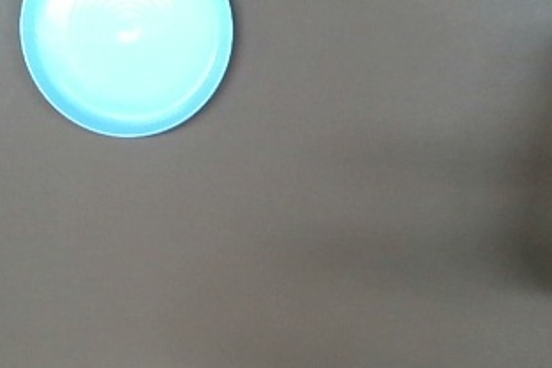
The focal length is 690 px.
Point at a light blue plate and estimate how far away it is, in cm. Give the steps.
Position in the image: (126, 4)
Opposite edges: (22, 29), (231, 29)
Apparent size = 231 - 22 = 209 px
Actual size ≈ 18.2 cm
Depth = focal length · actual size / apparent size = 690 · 18.2 / 209 = 60.1 cm
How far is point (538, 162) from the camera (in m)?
0.63
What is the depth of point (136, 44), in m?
0.60
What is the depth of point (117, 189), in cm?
63.5
